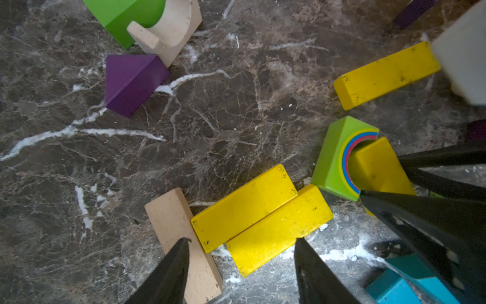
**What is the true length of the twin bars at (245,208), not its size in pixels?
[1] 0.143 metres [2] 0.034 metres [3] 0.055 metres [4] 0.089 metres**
4

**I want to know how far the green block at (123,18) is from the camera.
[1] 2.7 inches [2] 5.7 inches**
2

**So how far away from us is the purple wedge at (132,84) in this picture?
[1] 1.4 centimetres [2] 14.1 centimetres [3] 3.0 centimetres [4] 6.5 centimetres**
2

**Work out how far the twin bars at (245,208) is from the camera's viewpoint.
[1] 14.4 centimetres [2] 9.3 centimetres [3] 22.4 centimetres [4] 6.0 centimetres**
1

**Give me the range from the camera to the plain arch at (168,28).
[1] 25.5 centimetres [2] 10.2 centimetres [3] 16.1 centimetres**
3

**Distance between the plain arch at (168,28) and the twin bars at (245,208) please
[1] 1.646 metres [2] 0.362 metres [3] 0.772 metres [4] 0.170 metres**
4

